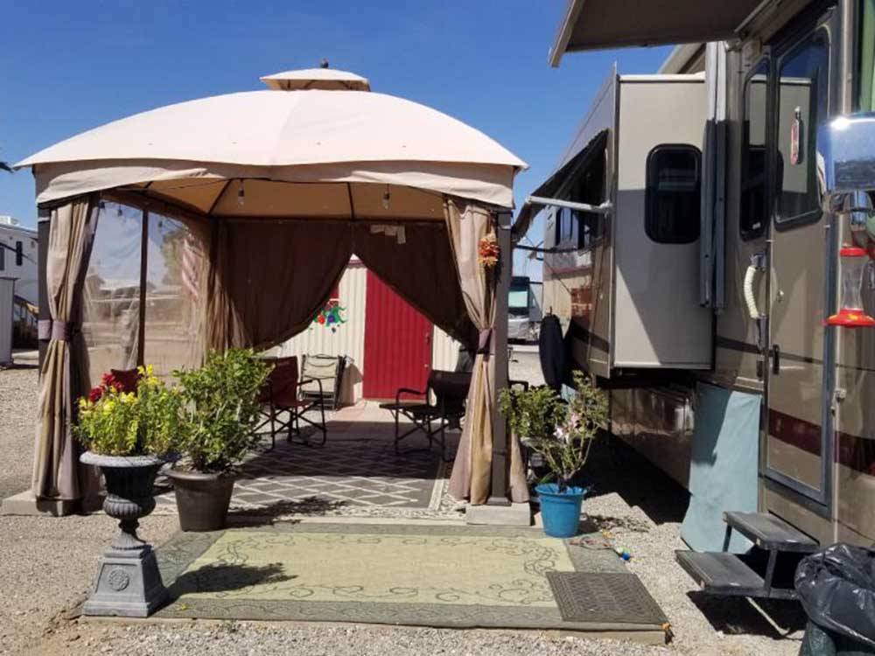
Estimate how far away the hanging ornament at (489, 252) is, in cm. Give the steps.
Edge pixels: (487, 233), (491, 268)
Physical size ≈ 23.3 cm
Apparent size = √((491 − 487)² + (268 − 233)²) = 35 px
Focal length ≈ 800 px
Distance from the camera = focal length × physical size / apparent size = 800 × 23.3 / 35 = 532.6 cm
